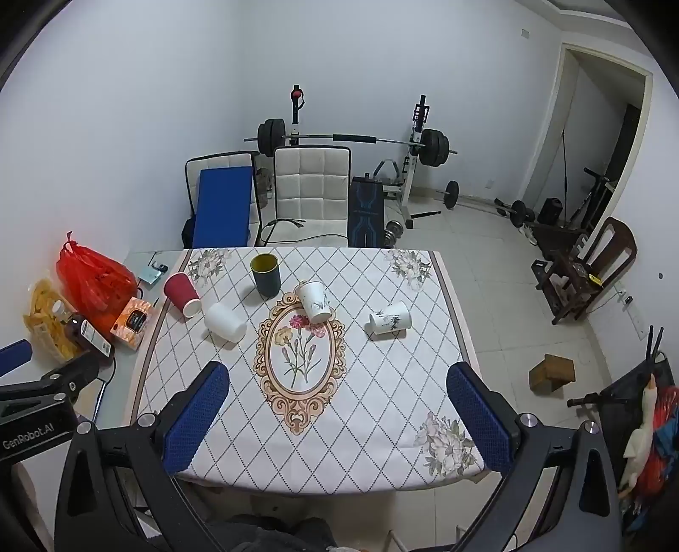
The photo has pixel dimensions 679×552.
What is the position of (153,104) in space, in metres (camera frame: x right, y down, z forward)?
(-0.841, -0.836, 0.744)

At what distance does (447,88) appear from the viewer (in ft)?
5.648

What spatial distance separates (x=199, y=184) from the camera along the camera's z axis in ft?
4.128

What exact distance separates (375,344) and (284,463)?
36.5 centimetres

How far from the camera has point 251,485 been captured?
1.327ft

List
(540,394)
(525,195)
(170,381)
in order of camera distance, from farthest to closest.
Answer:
(525,195) > (540,394) > (170,381)

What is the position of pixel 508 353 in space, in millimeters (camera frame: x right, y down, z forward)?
(1158, 448, 1462)

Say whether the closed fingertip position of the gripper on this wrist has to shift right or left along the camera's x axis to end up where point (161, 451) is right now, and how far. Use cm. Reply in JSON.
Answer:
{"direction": "left", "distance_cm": 5.7}

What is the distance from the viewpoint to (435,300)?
0.750 m

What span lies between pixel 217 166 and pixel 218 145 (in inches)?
21.52

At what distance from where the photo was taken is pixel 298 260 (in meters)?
0.829

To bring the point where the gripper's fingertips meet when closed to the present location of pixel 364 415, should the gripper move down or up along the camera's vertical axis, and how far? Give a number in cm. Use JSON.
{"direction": "down", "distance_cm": 24.7}

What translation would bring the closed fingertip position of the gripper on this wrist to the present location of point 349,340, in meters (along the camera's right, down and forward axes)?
(0.029, 0.097, 0.524)

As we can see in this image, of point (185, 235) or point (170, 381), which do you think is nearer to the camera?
point (170, 381)

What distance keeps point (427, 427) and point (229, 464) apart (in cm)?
44.7

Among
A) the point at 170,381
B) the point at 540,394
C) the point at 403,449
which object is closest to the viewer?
the point at 403,449

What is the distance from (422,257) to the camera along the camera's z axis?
2.850 ft

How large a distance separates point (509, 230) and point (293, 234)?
2430 mm

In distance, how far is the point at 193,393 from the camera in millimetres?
83

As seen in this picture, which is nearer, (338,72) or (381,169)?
(338,72)

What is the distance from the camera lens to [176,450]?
6.3 centimetres

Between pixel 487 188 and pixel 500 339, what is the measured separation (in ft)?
6.410

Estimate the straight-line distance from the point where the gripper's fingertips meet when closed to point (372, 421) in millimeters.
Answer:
474

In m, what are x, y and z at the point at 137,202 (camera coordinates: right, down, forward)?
(-0.871, -0.368, 0.844)

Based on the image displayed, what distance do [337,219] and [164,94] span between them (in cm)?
122.2

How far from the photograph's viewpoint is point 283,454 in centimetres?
46.0

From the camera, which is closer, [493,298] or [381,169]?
[493,298]
